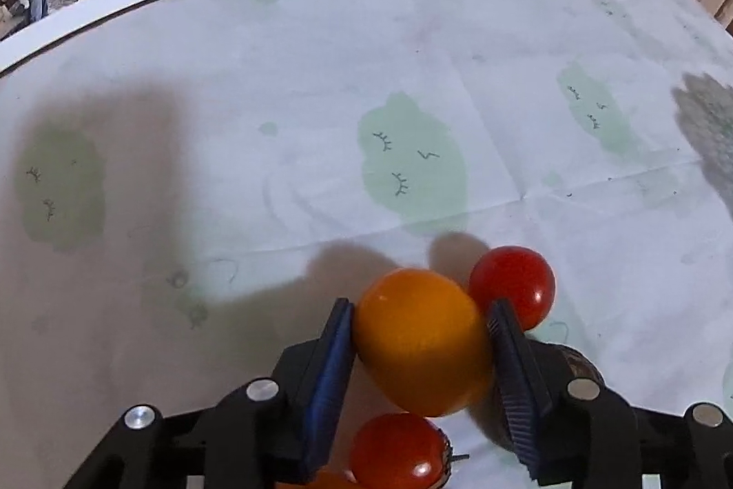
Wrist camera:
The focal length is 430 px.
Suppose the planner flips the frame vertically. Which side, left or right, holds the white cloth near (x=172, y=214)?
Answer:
left
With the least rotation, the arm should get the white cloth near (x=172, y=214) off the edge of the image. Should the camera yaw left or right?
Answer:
right
